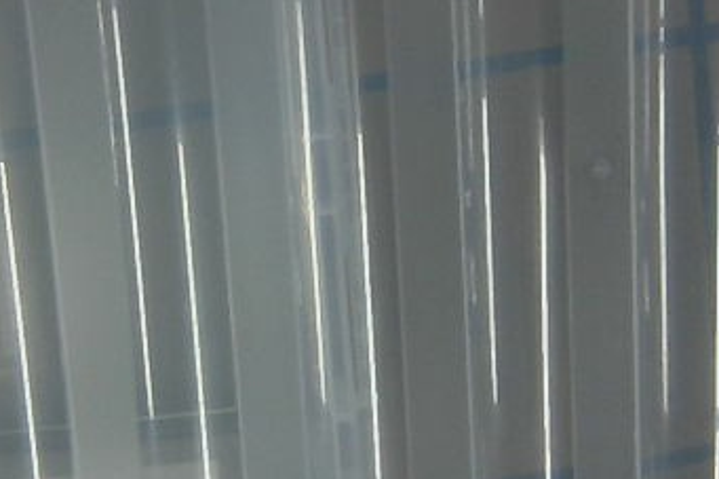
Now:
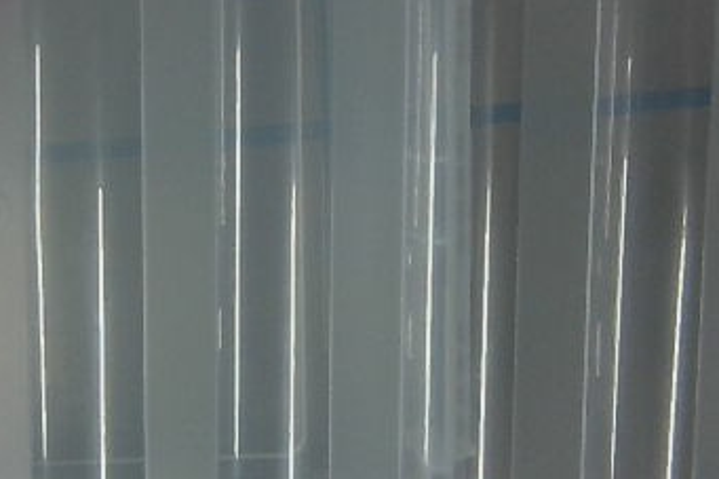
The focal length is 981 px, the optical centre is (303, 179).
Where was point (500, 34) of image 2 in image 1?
[362, 13]
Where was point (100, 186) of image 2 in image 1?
[3, 177]
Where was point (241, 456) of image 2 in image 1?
[157, 417]
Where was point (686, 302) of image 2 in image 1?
[554, 248]
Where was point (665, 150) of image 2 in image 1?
[523, 109]
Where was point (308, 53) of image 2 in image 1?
[186, 44]
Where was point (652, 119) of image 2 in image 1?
[509, 81]
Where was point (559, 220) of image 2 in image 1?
[431, 181]
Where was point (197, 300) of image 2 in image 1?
[104, 277]
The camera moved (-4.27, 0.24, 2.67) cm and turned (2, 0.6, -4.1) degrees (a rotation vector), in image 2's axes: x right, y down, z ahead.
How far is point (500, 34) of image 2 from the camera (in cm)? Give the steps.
Same point in image 1: (362, 13)
Lens distortion: small
Corrected for the turn = (362, 13) rotated by (-2, -0.6, 4.1) degrees = (362, 52)
Disparity in x = 362 − 500 = -138 px
Pixels from centre = 362 − 303 = 59 px
Depth = (focal length × move right − pixels from centre × move ahead) ÷ disparity = (981 × (-4.27) − 59 × 2.67) ÷ (-138) = (-4188.87 − 157.53) ÷ (-138) = -4346.4 ÷ (-138) = 31.5 cm
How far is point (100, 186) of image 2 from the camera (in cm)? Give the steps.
Same point in image 1: (3, 177)
Lens distortion: small
Corrected for the turn = (3, 177) rotated by (-2, -0.6, 4.1) degrees = (-9, 189)
Disparity in x = -9 − 100 = -109 px
Pixels from centre = -9 − 303 = -312 px
Depth = (focal length × move right − pixels from centre × move ahead) ÷ disparity = (981 × (-4.27) − (-312) × 2.67) ÷ (-109) = (-4188.87 − (-833.04)) ÷ (-109) = -3355.83 ÷ (-109) = 30.8 cm
